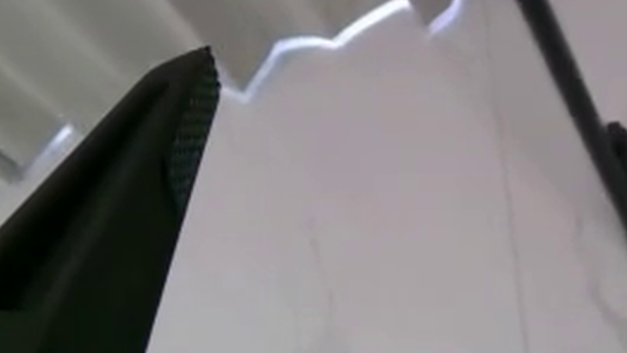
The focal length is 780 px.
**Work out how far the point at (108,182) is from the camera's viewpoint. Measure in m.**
0.176 metres.

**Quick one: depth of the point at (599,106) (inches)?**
39.2 inches.

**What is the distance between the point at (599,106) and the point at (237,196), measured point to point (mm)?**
582 millimetres.

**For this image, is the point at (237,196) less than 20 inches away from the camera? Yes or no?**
No.

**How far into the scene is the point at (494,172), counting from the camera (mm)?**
1024 millimetres.

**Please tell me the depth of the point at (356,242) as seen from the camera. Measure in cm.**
107.6 centimetres.

